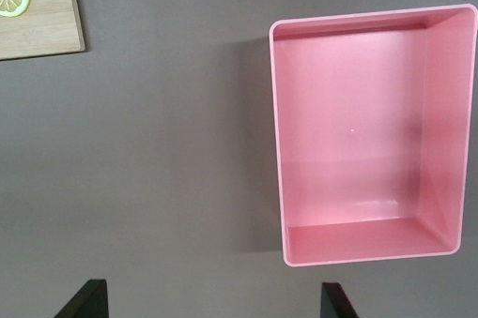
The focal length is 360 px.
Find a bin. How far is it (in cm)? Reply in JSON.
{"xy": [371, 245], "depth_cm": 52.2}
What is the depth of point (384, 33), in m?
0.52
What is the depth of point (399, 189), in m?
0.58
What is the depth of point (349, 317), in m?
0.12
